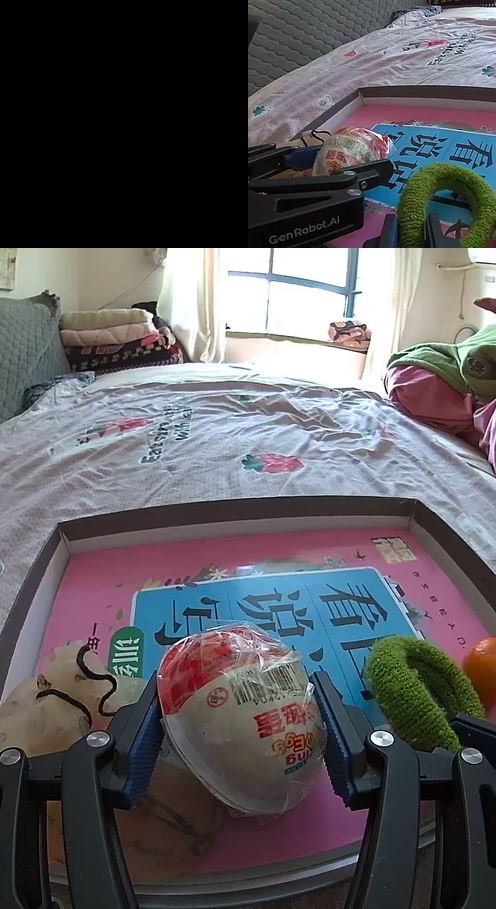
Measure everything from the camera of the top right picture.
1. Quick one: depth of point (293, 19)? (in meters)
Approx. 0.82 m.
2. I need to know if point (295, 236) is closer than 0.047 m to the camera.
Nope.
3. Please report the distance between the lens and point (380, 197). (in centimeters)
Approx. 17 cm.
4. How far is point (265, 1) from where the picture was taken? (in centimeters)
Approx. 72 cm.
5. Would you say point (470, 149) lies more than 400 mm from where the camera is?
Nope.
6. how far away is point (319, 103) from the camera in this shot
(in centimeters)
Approx. 39 cm.
